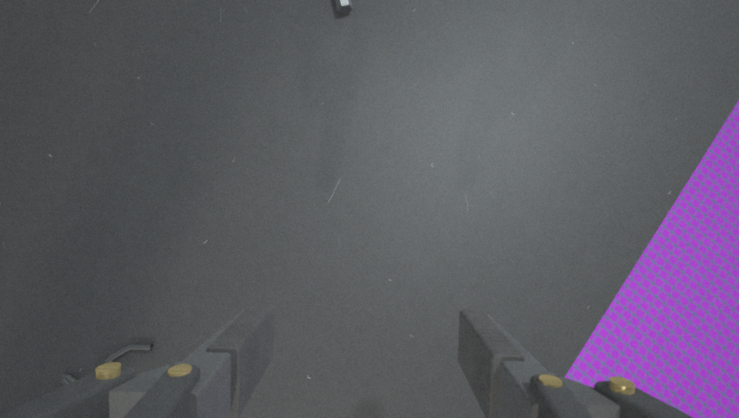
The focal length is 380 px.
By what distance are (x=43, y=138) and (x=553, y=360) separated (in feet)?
0.993

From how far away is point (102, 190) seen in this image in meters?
0.206

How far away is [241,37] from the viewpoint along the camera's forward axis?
228 mm

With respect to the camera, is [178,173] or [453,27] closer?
[178,173]

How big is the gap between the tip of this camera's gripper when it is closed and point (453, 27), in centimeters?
19.5

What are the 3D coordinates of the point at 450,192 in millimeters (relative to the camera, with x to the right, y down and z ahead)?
(46, -10, 213)

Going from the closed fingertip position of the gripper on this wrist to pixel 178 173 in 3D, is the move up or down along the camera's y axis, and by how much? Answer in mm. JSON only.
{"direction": "up", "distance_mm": 63}

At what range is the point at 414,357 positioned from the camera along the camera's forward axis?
195 mm

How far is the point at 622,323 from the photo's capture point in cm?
109.3

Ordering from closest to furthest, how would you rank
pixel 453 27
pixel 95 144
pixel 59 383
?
pixel 59 383 < pixel 95 144 < pixel 453 27

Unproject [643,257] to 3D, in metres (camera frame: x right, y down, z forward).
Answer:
(0.823, 0.145, 1.135)

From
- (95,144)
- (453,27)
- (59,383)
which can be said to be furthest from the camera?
(453,27)

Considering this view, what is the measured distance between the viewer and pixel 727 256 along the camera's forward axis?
1.146 m

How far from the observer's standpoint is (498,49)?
0.233 m

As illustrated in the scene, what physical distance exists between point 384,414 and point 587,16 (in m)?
0.265

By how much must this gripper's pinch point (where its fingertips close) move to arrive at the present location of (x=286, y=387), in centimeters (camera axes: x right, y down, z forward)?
(-4.1, 4.6, 5.9)

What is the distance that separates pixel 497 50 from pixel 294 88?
0.126 metres

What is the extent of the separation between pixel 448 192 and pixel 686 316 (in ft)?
4.246

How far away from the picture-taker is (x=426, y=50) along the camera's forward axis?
0.757 feet

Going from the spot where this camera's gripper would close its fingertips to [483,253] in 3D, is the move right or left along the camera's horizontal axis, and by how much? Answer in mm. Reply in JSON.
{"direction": "right", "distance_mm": 63}

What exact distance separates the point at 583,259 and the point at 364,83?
15.9 centimetres

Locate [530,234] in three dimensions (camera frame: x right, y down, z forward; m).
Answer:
(0.089, 0.014, 0.210)

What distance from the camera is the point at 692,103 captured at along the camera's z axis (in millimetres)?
231

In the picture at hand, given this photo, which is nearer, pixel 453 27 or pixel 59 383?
pixel 59 383

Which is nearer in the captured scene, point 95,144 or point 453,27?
point 95,144

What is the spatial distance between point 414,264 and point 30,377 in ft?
0.655

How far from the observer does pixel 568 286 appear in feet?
0.674
